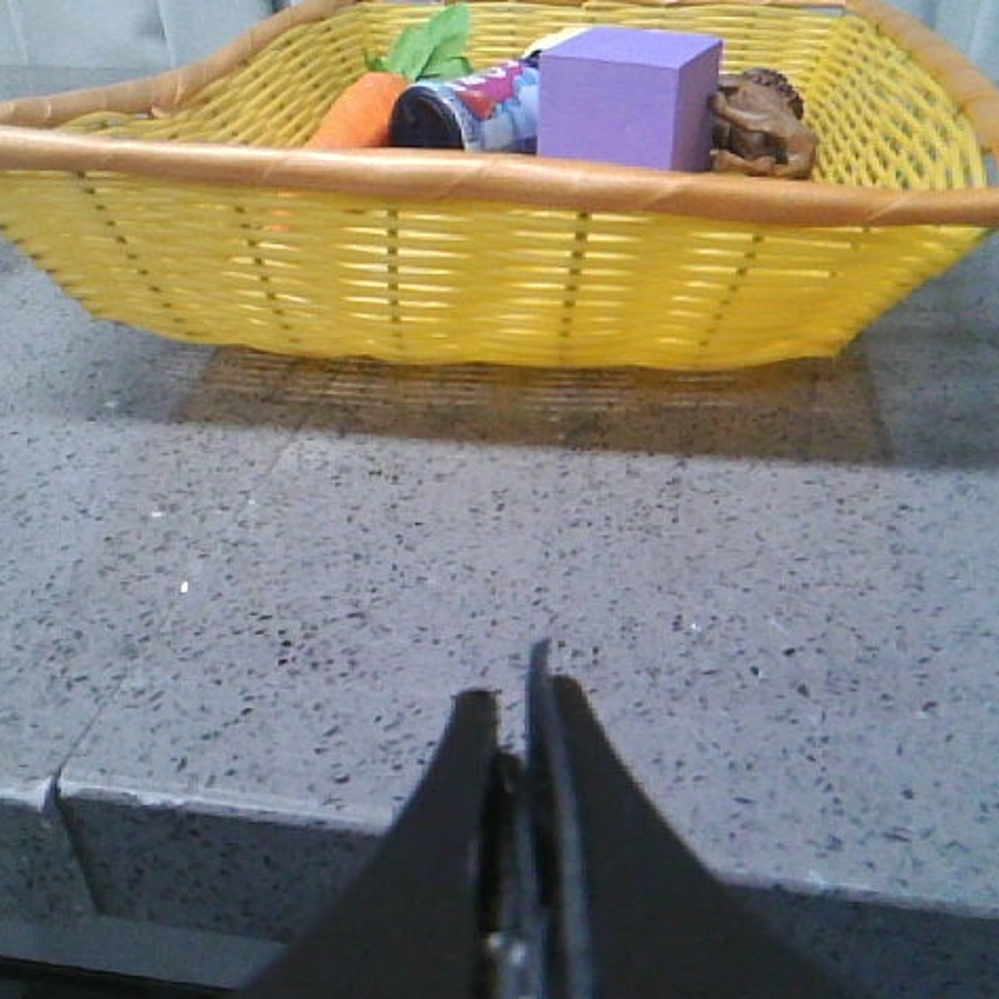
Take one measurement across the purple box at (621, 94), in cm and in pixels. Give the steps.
Real span ≈ 7.0 cm
Endpoints: (540, 85), (707, 104)
Span in pixels = √((707 - 540)² + (104 - 85)²) = 168 px
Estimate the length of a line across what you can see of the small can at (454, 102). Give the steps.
Real span ≈ 6.0 cm
Endpoints: (398, 100), (535, 105)
Span in pixels = √((535 - 398)² + (105 - 100)²) = 137 px
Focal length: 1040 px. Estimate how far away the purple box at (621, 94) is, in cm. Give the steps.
Depth = focal length · real span / span in pixels = 1040 · 7.0 / 168 = 43.3 cm
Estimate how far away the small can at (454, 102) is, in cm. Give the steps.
Depth = focal length · real span / span in pixels = 1040 · 6.0 / 137 = 45.5 cm
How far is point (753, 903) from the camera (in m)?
0.175
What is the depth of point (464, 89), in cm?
43.9
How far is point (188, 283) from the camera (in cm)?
28.0
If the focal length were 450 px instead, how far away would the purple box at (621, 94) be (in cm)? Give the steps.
Depth = focal length · real span / span in pixels = 450 · 7.0 / 168 = 18.8 cm
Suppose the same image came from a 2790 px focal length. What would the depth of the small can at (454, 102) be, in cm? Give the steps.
Depth = focal length · real span / span in pixels = 2790 · 6.0 / 137 = 122.2 cm
